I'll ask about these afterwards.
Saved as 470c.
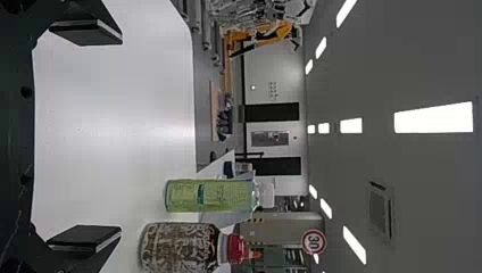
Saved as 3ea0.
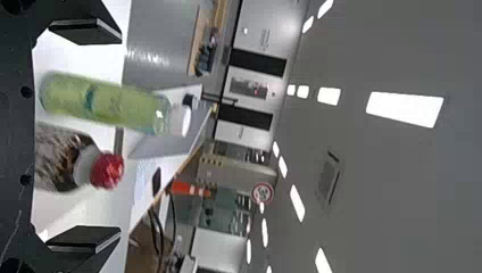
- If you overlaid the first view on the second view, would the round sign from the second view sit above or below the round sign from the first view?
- Above
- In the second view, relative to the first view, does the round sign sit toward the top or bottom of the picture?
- Top
